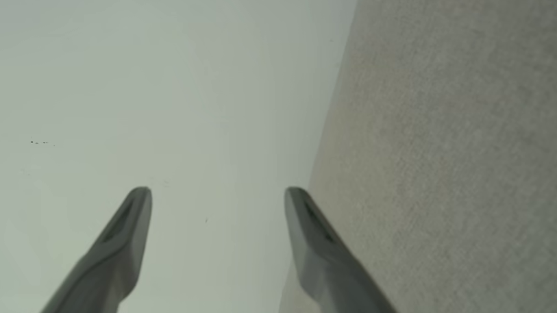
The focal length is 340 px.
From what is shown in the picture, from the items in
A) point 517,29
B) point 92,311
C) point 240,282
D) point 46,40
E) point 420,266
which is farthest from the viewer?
point 240,282

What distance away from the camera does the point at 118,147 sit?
0.623 meters

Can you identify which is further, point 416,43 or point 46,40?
point 46,40

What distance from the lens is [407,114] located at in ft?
0.832

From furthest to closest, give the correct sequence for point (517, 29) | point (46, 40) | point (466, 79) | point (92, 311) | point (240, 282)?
point (240, 282) > point (46, 40) > point (466, 79) > point (517, 29) > point (92, 311)

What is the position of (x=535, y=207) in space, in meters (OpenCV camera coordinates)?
(0.109, 0.022, 0.161)

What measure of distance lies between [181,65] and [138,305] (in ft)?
2.384

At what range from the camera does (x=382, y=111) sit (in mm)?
288

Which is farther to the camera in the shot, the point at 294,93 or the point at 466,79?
the point at 294,93

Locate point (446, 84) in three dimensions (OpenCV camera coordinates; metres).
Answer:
(0.096, -0.042, 0.218)

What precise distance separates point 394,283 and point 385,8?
0.714 feet

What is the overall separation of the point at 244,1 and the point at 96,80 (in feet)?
0.938

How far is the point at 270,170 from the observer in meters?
0.700

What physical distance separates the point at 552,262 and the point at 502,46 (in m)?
0.101

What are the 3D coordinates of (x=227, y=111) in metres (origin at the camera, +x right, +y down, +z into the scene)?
(-0.094, -0.084, 0.616)

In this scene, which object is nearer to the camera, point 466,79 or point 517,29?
point 517,29

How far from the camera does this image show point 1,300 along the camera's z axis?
834 mm

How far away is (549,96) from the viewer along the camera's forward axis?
158 millimetres

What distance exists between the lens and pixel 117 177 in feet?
2.163

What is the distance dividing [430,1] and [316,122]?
0.417 m

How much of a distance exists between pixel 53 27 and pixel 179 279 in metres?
0.664

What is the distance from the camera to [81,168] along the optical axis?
636 mm

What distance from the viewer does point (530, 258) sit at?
0.161m
